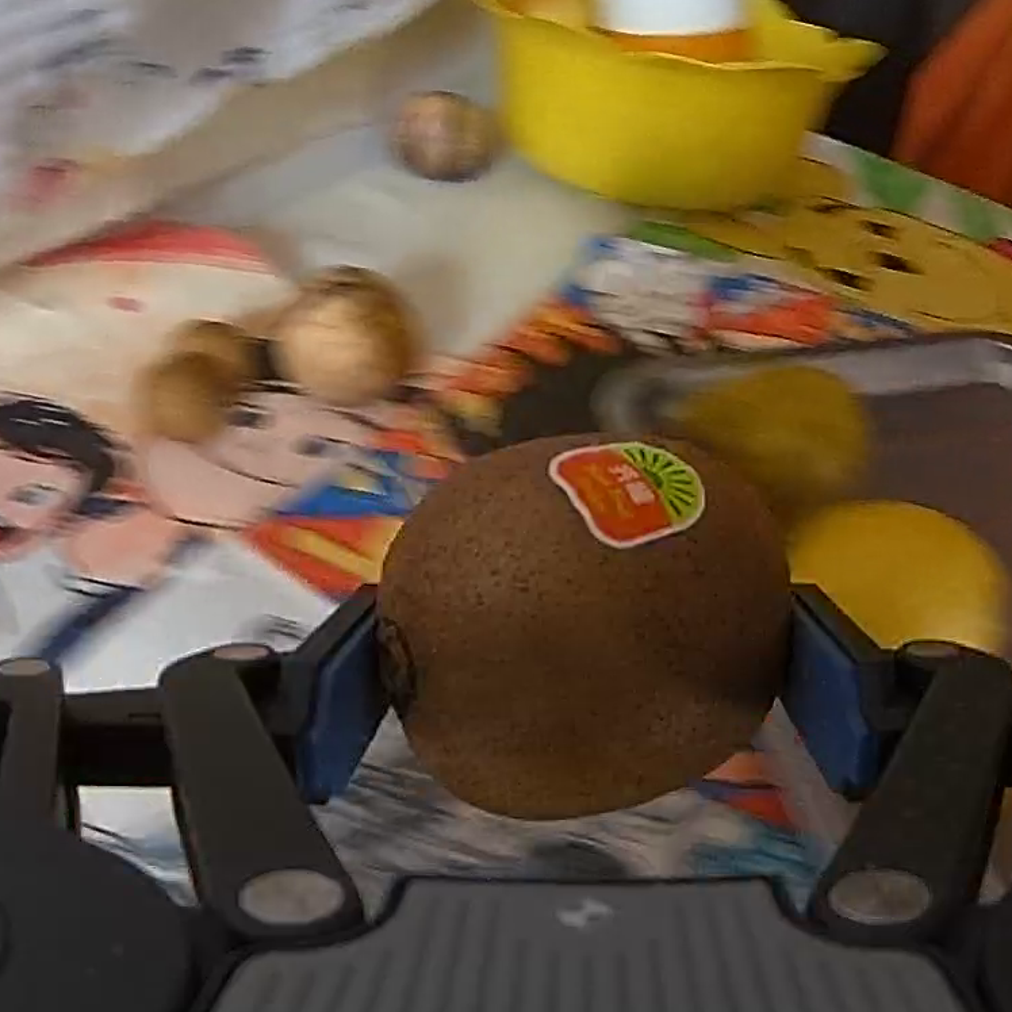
The direct distance between the glossy yellow plastic bowl at <641, 129> and the tray at <986, 434> works out to 8.7 in.
In reality, the kiwi at <559, 673> is 2.2 in wide.
